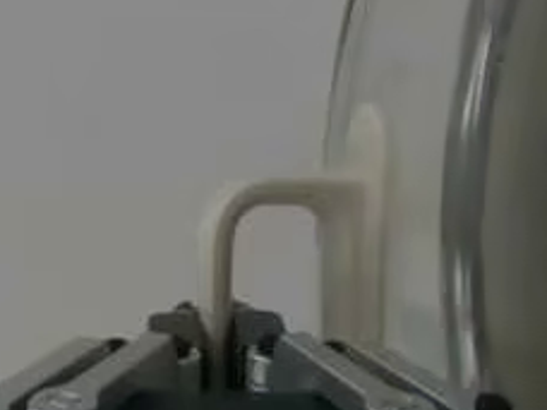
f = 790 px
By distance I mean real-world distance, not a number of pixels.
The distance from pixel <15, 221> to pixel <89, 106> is nine centimetres.
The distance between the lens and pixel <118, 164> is fifty-one centimetres.
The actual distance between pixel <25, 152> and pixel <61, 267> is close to eight centimetres.
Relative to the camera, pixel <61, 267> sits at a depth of fifty centimetres.
